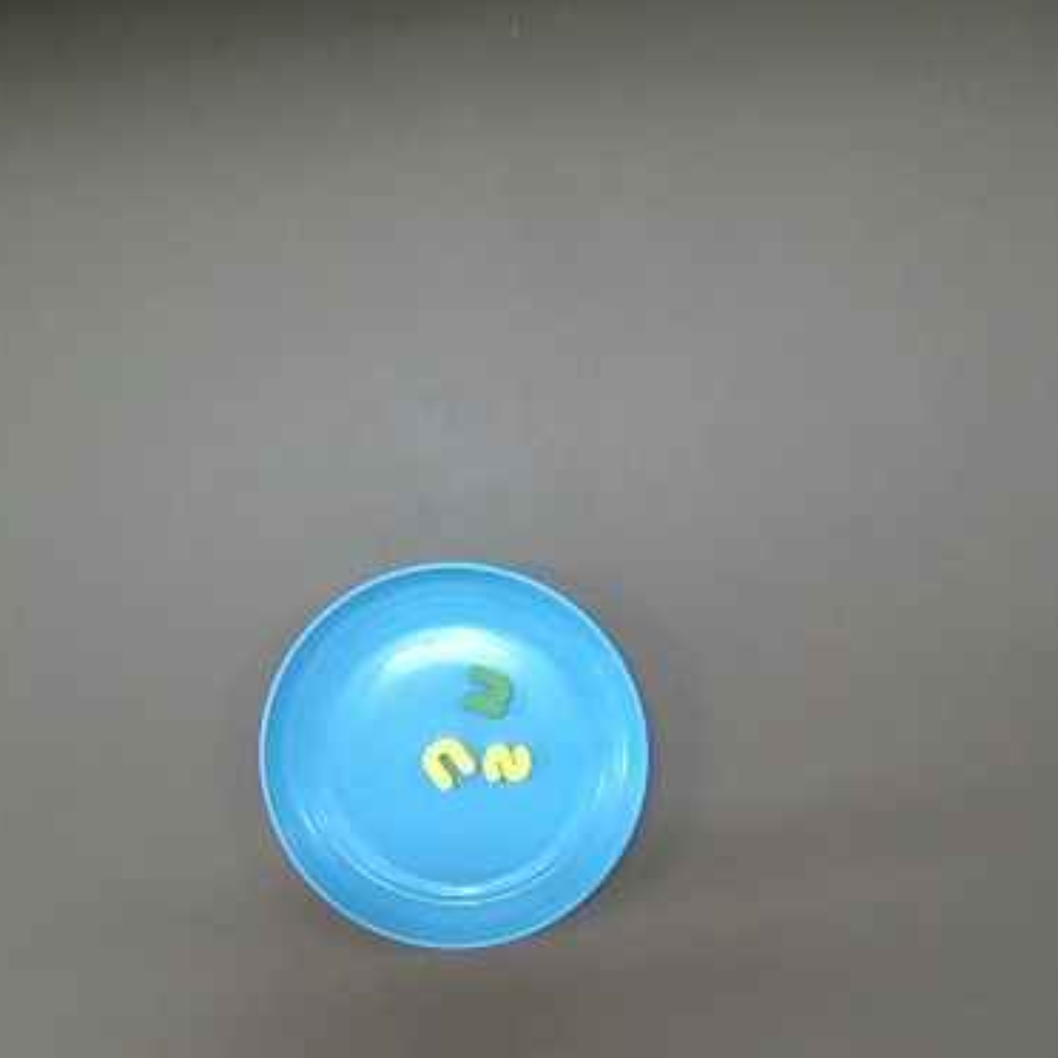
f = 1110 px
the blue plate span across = 19.7cm
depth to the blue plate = 58.0cm
